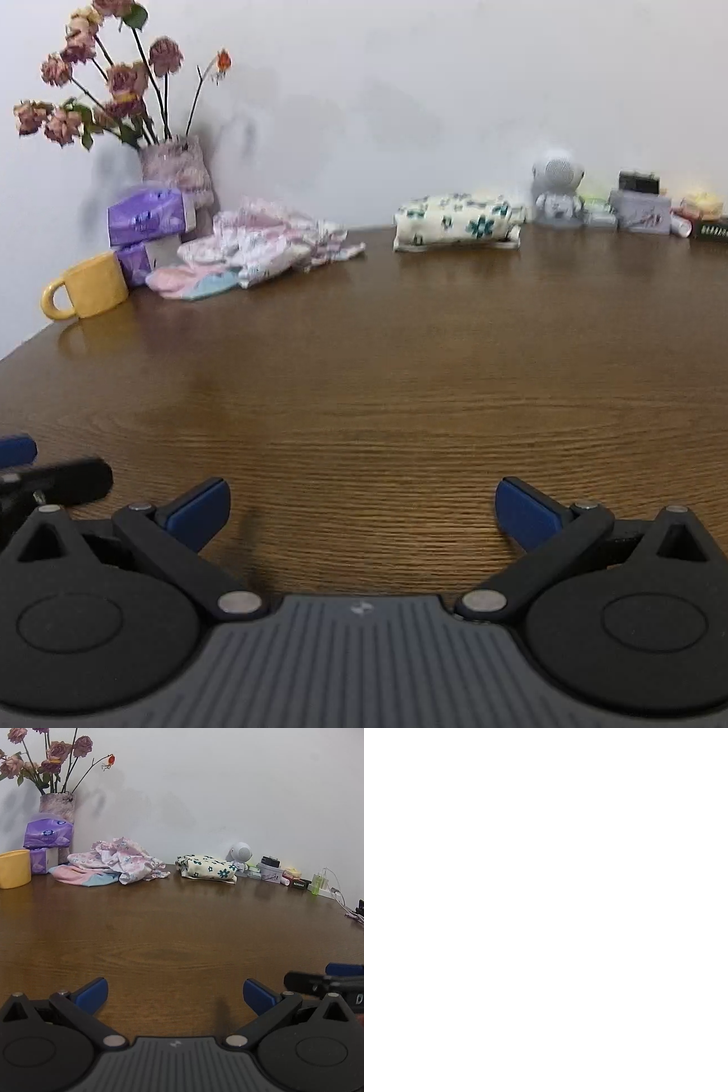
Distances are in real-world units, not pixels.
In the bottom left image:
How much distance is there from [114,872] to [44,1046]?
45.2 cm

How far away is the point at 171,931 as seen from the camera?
285mm

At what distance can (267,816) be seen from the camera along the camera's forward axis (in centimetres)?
78.6

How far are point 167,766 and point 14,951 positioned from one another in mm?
749

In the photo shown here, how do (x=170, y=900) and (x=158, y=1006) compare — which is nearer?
(x=158, y=1006)

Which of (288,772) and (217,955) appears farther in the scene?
(288,772)

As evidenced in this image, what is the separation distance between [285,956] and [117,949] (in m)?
0.227

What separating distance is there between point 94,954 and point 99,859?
1.128 feet

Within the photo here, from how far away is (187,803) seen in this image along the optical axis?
710mm

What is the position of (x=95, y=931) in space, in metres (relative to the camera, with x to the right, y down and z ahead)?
(-0.113, 0.026, 0.255)

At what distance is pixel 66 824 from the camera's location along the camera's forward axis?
1.544 feet

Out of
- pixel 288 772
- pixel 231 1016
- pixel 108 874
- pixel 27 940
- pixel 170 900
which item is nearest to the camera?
pixel 231 1016

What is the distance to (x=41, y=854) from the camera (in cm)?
44.2

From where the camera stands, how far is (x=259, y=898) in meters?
0.537

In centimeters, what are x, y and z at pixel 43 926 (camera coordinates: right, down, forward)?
(-19.2, 1.8, 24.4)

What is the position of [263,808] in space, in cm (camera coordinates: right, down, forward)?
(34.7, -44.0, 76.9)

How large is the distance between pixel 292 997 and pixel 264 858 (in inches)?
34.06

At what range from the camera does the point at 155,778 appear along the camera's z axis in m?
0.649

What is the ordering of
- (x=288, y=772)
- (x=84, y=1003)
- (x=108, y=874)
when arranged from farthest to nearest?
(x=288, y=772)
(x=108, y=874)
(x=84, y=1003)

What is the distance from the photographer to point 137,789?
65.2 centimetres

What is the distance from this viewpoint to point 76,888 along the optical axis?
395mm

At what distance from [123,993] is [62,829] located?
496 millimetres

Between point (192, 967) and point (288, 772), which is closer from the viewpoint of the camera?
point (192, 967)
